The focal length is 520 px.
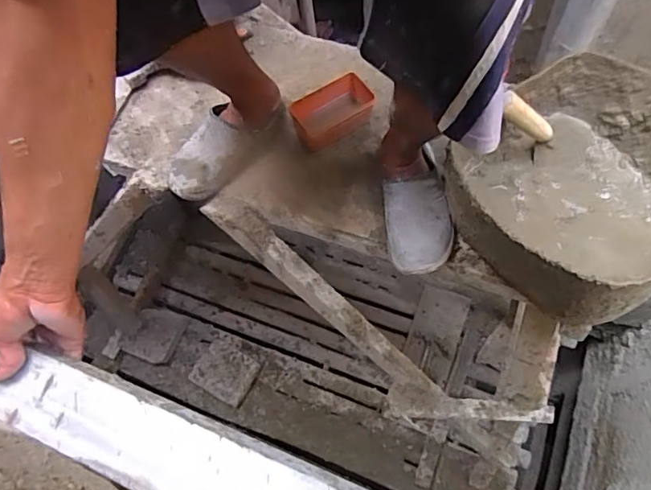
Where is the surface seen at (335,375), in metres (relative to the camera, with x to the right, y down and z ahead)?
(0.041, 0.535, 2.139)

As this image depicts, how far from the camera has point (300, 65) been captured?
101.8cm

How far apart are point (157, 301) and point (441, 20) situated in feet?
6.643

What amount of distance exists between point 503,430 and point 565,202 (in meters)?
0.803

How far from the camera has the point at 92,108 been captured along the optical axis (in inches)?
15.58

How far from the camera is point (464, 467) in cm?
191.5

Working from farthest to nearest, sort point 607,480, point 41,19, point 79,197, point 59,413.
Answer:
1. point 607,480
2. point 59,413
3. point 79,197
4. point 41,19

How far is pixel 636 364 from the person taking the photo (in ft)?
6.498

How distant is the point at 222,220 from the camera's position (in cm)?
88.7

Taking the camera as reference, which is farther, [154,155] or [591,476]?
[591,476]

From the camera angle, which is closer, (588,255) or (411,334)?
(588,255)

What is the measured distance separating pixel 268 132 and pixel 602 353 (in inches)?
79.09

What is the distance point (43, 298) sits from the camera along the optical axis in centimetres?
46.5

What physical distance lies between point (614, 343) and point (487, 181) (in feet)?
5.846

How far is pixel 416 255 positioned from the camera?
30.28 inches

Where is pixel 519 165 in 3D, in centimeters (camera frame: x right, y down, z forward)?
(30.0, -12.3, 80.4)

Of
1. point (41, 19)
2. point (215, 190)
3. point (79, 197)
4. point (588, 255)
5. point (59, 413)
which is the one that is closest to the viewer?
point (41, 19)

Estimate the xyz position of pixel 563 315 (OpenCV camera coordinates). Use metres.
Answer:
(0.314, 0.092, 0.686)

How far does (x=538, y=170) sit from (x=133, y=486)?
27.13 inches

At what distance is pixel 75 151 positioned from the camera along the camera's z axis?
40.5cm

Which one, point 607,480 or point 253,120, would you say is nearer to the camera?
point 253,120

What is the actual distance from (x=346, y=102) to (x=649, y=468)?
1.565 meters

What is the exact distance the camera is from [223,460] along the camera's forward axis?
43.9cm
